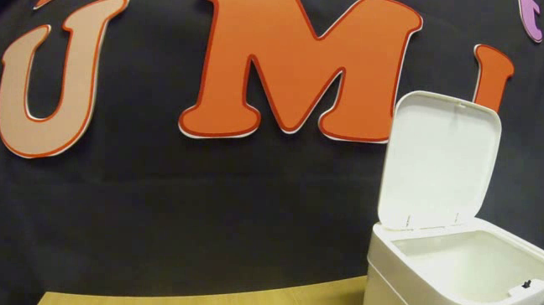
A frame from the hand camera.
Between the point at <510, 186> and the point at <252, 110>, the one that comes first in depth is the point at <252, 110>.
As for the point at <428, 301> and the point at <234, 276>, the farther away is the point at <234, 276>.
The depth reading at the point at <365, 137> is 43.3 centimeters.
